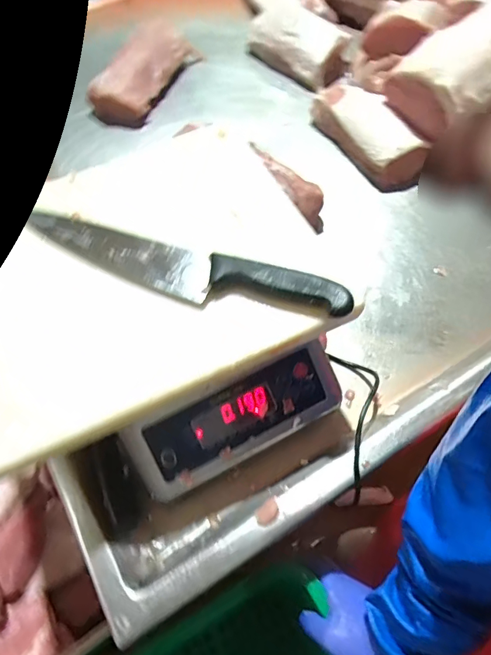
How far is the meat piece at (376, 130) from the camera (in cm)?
71.2
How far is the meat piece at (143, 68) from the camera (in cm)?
80.6
